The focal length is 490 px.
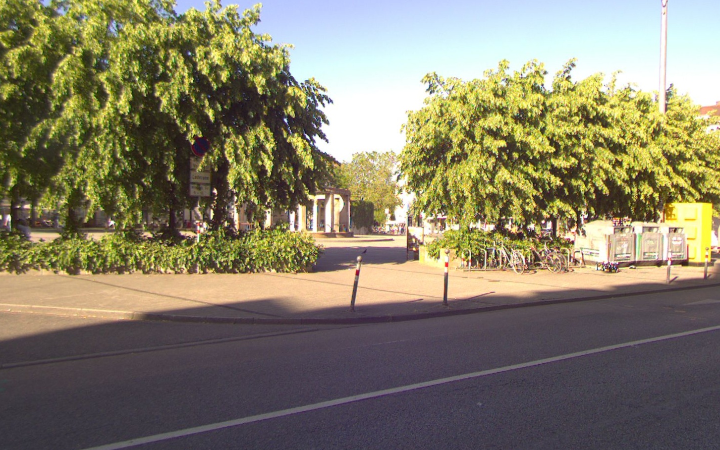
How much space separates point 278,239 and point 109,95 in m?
5.54

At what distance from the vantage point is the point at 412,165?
16718mm

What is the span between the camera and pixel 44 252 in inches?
505

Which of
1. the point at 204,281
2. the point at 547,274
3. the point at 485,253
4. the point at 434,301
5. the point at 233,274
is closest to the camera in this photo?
the point at 434,301

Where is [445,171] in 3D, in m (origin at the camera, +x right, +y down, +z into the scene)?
(2.87, -1.73, 16.14)

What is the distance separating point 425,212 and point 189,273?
793 centimetres

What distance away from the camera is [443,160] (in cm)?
1652

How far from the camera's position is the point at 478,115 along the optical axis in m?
15.5

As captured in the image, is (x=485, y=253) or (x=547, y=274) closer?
(x=547, y=274)

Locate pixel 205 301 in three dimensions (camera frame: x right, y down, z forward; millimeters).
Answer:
(-2857, 1355, 9199)

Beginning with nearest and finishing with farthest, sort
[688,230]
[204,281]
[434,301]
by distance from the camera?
[434,301], [204,281], [688,230]

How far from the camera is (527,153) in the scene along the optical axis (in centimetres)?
1564

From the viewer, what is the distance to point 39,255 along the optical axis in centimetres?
1270

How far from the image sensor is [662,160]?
1900cm

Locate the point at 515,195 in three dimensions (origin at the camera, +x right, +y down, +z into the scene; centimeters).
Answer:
(520, -96, 1604)

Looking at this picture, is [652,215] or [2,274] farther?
[652,215]

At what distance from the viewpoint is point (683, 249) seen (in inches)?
754

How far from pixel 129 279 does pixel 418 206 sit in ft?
32.9

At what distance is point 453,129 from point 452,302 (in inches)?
311

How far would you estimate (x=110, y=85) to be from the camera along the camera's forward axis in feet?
38.1

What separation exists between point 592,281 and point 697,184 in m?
11.3

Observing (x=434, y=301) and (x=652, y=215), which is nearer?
(x=434, y=301)

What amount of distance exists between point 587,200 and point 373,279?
34.5 ft
